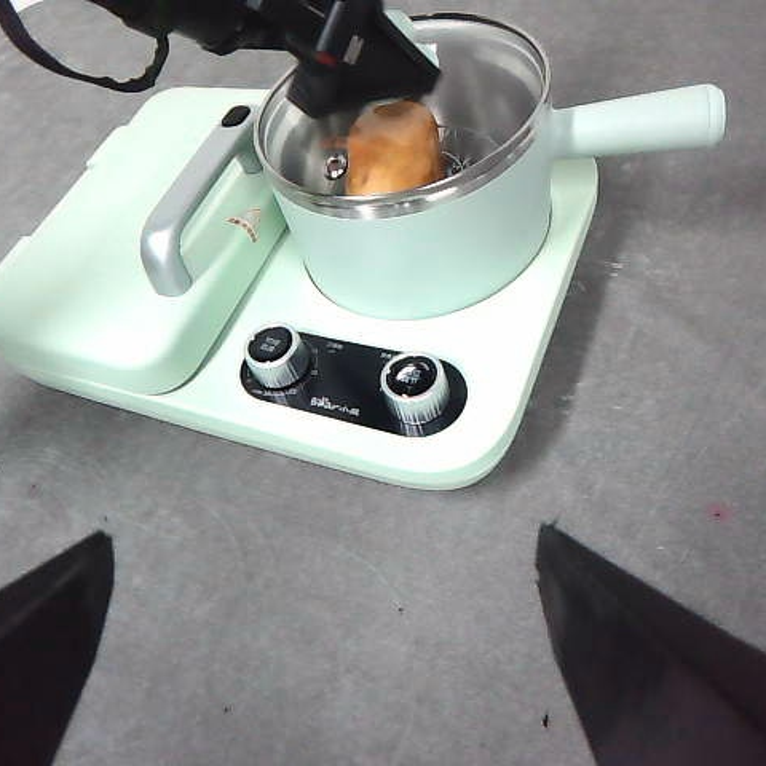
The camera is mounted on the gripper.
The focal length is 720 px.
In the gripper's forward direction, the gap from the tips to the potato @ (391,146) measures 29.1 cm.
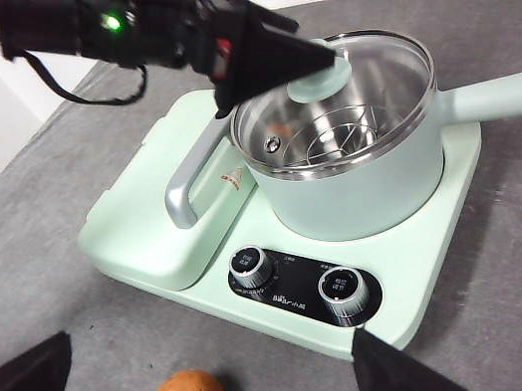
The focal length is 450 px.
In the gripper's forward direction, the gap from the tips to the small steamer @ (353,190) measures 21.2 cm.
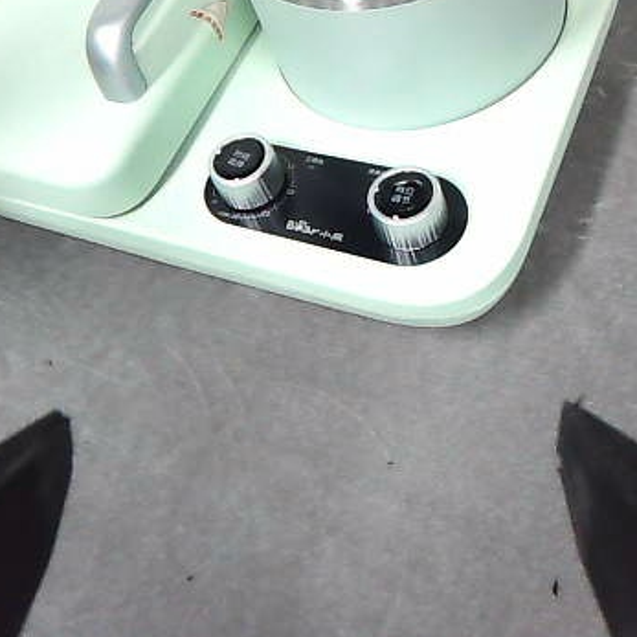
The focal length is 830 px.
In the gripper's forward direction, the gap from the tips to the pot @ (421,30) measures 25.5 cm.
